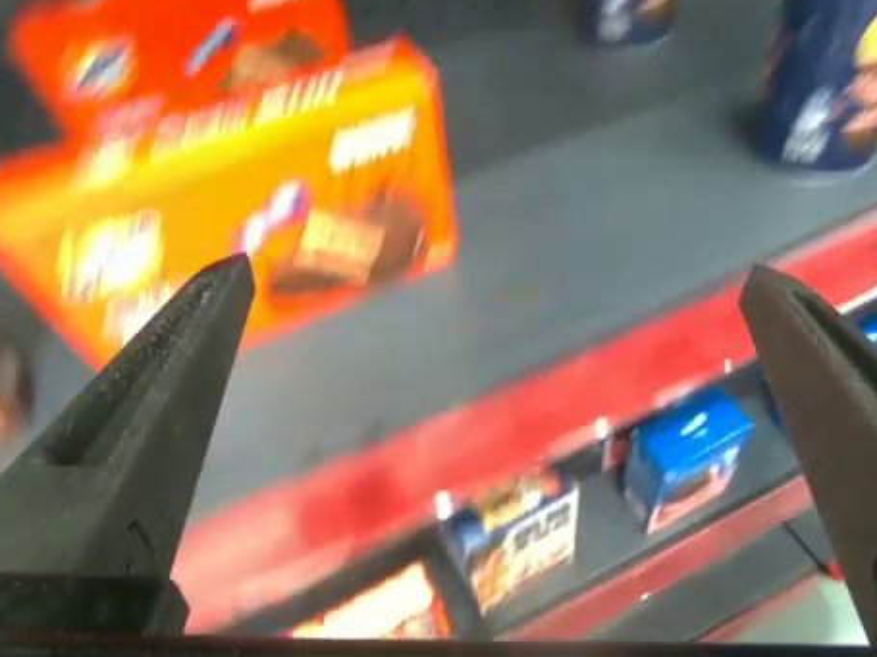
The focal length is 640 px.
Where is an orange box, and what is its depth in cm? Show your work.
Pixel: (135, 49)
Edges: (28, 76), (339, 2)
Size in pixels = sqrt((339 - 28)**2 + (76 - 2)**2) = 320 px
Real size ~ 18.2 cm
Distance = focal length * real size / size in pixels = 640 * 18.2 / 320 = 36.4 cm
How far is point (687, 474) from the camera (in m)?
0.575
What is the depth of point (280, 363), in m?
0.297
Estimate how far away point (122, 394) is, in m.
0.085
